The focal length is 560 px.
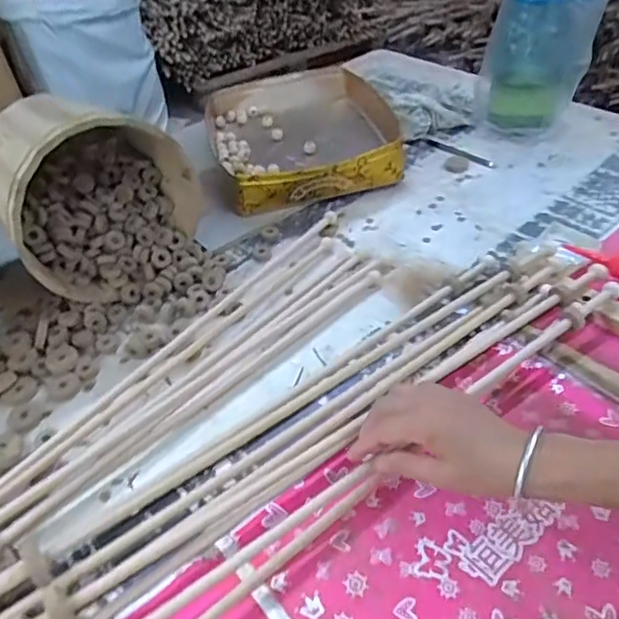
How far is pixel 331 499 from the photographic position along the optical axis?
47.2 cm

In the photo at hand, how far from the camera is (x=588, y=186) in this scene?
791mm

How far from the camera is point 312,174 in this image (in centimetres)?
79.4

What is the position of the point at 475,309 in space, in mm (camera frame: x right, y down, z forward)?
(184, 0, 621)

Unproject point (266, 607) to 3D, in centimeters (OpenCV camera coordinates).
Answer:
(-3.3, 23.0, 43.1)

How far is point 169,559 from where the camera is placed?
466 millimetres

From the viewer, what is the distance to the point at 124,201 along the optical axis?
0.75m

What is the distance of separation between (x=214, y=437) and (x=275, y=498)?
0.323 feet

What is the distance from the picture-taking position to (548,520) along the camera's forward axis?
17.95 inches

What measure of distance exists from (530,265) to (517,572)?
0.35 meters

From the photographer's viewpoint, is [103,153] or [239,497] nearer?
[239,497]

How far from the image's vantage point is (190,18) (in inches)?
92.46

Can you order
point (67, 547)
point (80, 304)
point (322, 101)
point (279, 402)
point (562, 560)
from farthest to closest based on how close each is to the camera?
point (322, 101) → point (80, 304) → point (279, 402) → point (67, 547) → point (562, 560)

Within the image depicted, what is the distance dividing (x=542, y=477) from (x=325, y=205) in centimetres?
54.1

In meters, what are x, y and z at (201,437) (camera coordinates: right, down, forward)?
(-0.108, 0.128, 0.559)

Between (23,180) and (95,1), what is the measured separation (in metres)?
1.82

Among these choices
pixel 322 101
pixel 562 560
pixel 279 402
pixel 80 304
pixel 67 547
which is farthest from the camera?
pixel 322 101

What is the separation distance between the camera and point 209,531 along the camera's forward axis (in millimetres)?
477

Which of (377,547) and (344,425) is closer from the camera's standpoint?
(377,547)

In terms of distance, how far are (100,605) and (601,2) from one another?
0.83m

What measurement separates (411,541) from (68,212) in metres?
0.58

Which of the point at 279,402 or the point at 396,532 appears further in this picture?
the point at 279,402

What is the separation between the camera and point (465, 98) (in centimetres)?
102.3
